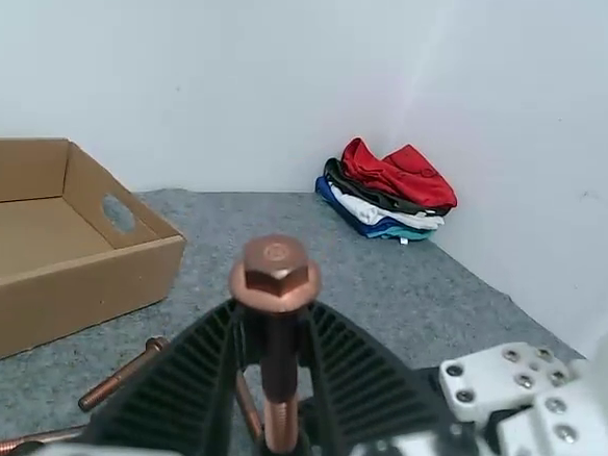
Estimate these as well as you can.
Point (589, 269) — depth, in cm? ~52.9 centimeters.
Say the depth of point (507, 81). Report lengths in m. ~0.574 meters.
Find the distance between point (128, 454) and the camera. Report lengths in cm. ~7.2 centimeters.
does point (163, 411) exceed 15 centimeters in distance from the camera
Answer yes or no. No.
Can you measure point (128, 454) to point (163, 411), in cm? ~1.5 centimeters.
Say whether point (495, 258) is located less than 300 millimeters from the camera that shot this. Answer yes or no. No.
